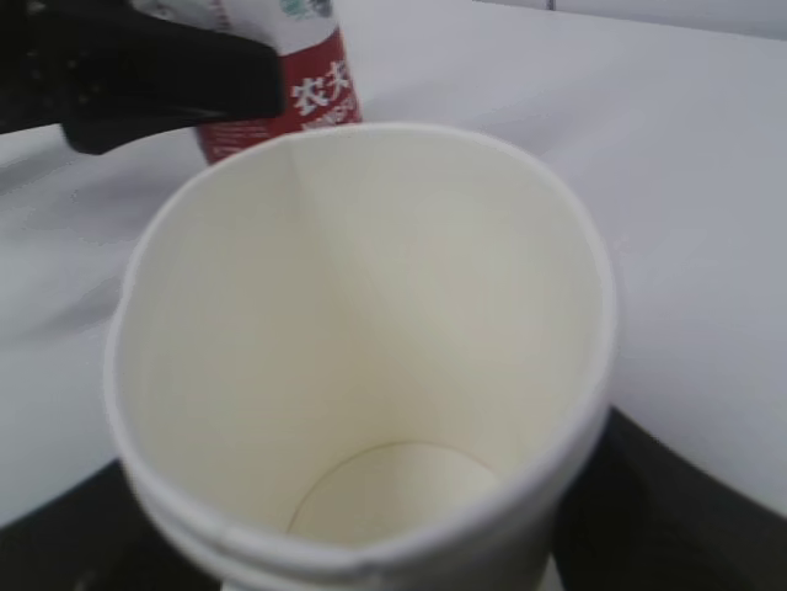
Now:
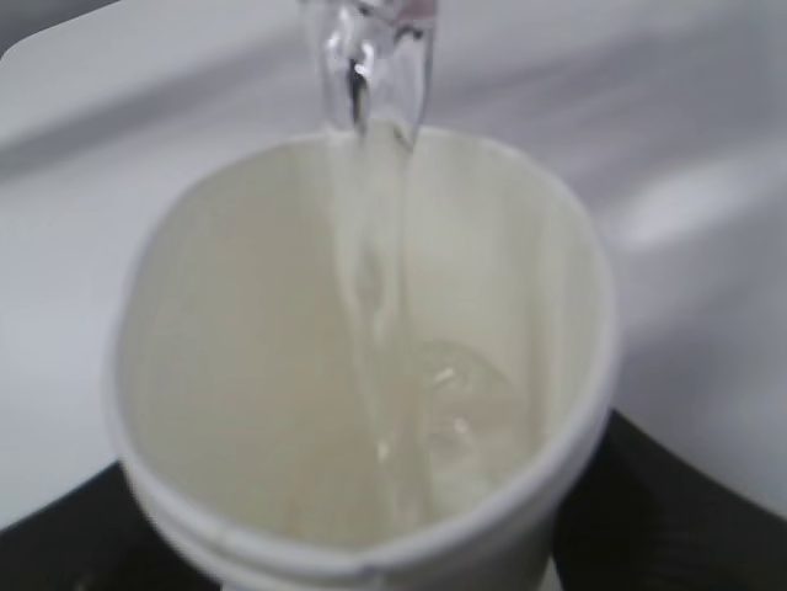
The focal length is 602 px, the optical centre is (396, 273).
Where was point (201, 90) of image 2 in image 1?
out of view
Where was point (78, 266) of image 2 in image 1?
out of view
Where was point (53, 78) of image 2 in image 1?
out of view
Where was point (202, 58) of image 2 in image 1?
out of view
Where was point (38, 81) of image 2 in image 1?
out of view
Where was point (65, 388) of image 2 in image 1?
out of view
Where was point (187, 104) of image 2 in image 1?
out of view
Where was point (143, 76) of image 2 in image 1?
out of view
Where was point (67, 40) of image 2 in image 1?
out of view
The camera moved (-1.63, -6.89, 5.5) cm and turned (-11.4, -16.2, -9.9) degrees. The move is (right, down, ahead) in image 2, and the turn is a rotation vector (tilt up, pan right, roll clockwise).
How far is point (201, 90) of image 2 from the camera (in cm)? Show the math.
In image 1: out of view, so can't triangulate
Depth ≈ 40.9 cm
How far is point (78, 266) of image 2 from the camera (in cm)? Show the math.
In image 1: out of view, so can't triangulate
Depth ≈ 29.6 cm
